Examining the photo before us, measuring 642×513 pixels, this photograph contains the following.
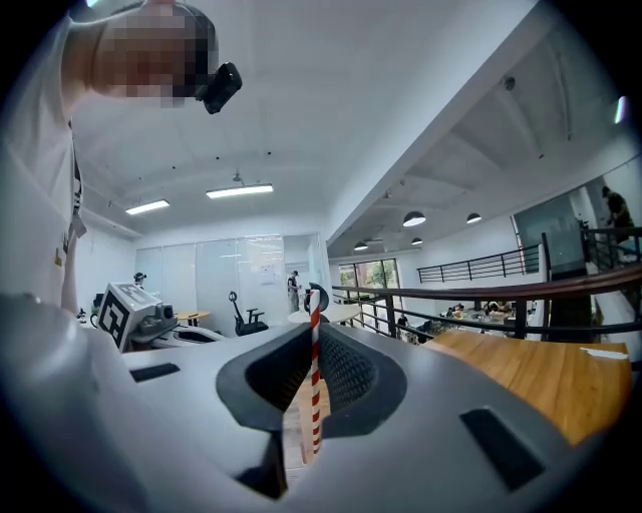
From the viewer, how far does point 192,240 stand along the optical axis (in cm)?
329.8

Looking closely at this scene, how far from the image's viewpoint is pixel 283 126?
2176mm

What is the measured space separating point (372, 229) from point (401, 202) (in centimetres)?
191.6

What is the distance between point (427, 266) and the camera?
699.7 centimetres

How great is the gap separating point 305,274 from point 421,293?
453.1 centimetres

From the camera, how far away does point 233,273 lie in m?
3.39

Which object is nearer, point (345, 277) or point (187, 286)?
point (187, 286)

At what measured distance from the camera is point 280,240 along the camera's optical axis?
373.5cm

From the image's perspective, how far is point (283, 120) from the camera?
80.96 inches

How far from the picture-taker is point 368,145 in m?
1.59

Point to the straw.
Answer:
(314, 382)

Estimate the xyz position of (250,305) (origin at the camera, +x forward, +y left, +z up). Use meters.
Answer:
(3.326, 1.654, -1.230)

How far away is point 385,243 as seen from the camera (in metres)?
6.01

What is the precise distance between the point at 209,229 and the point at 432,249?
911.2 cm

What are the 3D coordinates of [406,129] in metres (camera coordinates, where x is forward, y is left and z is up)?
(0.980, -0.742, 1.060)

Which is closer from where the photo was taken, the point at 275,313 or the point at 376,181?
the point at 376,181

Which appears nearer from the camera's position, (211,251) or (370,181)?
(370,181)

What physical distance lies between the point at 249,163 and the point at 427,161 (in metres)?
4.33
